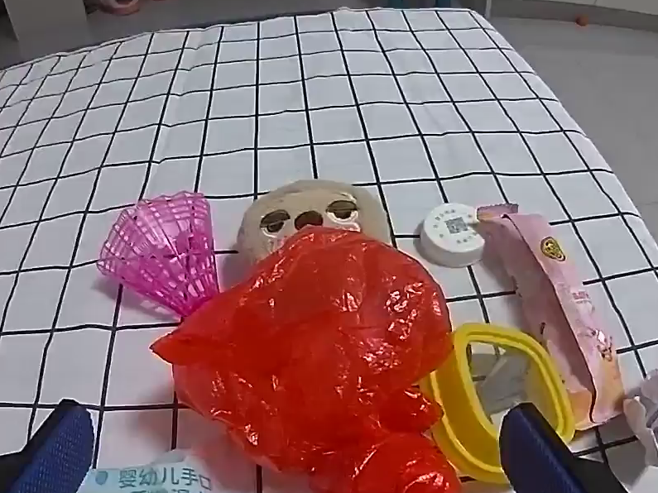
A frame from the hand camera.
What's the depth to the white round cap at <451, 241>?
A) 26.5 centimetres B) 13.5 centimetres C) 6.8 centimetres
A
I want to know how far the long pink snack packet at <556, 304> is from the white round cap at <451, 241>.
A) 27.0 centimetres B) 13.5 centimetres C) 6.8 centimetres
C
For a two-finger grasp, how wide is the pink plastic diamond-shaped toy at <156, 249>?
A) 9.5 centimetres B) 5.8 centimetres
B
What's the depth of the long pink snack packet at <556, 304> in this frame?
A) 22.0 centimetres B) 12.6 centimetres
A
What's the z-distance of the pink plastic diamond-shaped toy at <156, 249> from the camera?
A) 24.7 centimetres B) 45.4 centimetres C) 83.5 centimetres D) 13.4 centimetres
A
